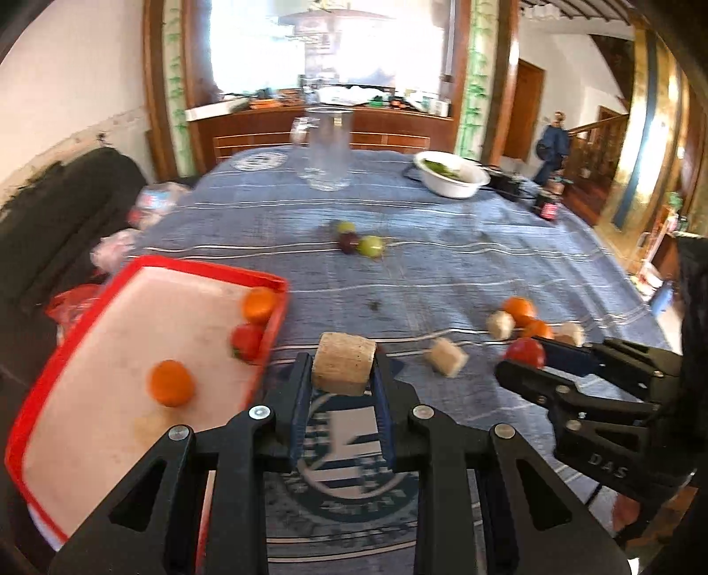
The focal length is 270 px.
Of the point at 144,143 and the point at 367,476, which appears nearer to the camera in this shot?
the point at 367,476

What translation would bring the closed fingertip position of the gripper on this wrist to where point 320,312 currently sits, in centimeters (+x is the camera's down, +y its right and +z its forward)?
(-1.3, -1.9, 13.0)

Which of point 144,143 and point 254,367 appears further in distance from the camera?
point 144,143

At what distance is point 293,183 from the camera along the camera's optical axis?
19.17 inches

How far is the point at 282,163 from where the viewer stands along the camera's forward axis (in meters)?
0.559

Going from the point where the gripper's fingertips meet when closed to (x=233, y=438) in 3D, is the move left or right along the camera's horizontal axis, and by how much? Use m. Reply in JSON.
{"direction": "left", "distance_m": 0.030}

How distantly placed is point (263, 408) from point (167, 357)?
0.583 feet

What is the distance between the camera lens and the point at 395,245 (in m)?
0.344

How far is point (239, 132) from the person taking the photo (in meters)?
1.022

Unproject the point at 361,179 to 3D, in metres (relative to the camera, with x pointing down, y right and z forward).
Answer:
(-0.220, 0.042, 0.513)

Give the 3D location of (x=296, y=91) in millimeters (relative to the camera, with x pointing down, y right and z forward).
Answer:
(-929, -205, 1019)

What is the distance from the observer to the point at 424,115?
38.14 inches

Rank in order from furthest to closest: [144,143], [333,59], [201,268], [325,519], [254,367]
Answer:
[144,143] → [333,59] → [201,268] → [254,367] → [325,519]

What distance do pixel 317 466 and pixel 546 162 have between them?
360.0cm

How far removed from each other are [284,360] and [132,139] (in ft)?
5.536

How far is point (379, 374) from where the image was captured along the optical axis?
0.337ft

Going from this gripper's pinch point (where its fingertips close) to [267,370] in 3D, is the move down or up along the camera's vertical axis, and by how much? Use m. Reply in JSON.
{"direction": "down", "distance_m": 0.030}

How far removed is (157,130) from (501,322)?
1.624 metres

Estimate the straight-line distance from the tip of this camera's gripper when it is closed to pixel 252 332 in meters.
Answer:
0.099

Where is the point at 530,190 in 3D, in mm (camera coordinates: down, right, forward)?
(-242, 461, 513)

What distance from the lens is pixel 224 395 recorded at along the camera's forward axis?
0.185m

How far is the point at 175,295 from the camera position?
0.255 meters

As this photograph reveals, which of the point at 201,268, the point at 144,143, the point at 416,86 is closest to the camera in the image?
the point at 201,268

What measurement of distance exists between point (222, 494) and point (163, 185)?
1114mm

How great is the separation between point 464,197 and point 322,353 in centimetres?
47.7

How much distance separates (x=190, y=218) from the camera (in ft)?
1.238

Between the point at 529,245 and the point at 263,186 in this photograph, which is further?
the point at 263,186
